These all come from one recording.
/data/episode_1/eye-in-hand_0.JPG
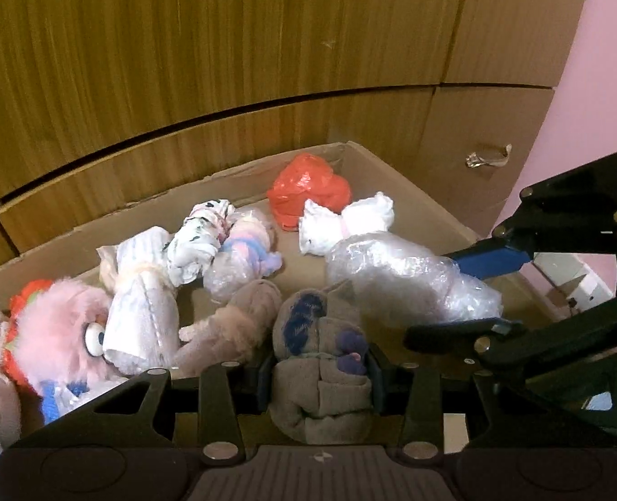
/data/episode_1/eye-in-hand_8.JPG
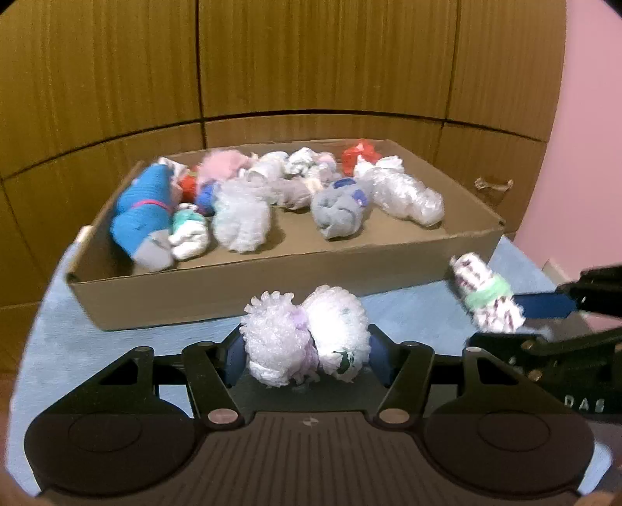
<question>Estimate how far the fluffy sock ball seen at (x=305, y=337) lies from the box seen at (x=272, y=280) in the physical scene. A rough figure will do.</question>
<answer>6 cm</answer>
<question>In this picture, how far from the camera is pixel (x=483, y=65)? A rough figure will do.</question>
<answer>27 cm</answer>
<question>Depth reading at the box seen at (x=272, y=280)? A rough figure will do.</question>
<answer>17 cm</answer>
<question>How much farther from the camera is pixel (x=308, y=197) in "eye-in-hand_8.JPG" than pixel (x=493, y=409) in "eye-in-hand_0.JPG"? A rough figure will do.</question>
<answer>20 cm</answer>
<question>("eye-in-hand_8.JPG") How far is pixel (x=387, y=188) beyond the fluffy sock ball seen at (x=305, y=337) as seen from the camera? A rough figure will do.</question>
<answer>14 cm</answer>
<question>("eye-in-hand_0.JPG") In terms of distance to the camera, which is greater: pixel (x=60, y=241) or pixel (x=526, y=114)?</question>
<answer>Pixel (x=526, y=114)</answer>
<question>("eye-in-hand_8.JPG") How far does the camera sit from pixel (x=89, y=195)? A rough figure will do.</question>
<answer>33 cm</answer>
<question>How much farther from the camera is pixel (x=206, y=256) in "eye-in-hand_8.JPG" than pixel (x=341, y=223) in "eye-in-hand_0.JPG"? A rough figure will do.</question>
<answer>3 cm</answer>
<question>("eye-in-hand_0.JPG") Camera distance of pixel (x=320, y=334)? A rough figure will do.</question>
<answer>12 cm</answer>
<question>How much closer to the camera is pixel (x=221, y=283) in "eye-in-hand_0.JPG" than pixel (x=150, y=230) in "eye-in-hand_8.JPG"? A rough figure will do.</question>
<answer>3 cm</answer>
